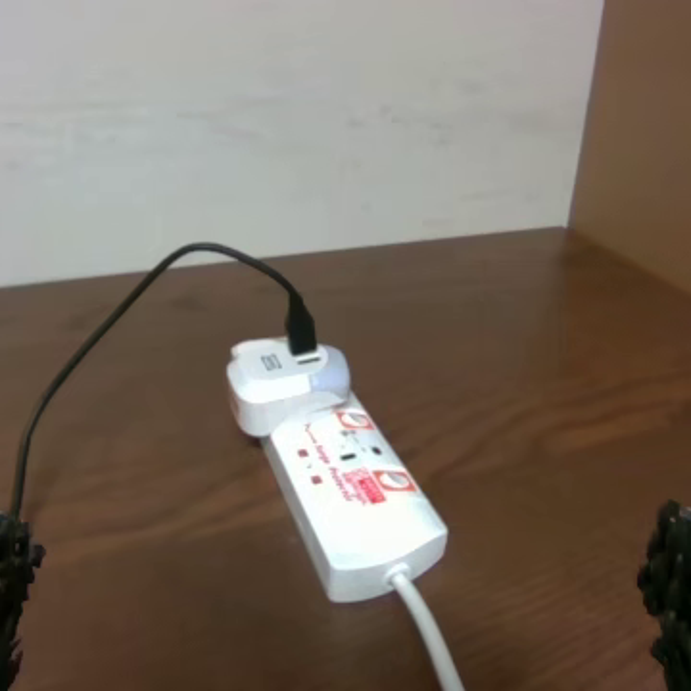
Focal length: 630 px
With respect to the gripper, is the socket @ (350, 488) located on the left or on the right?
Right.

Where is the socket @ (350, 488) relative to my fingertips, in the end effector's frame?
Right by 1.2 cm, down by 12.4 cm, forward by 18.1 cm.

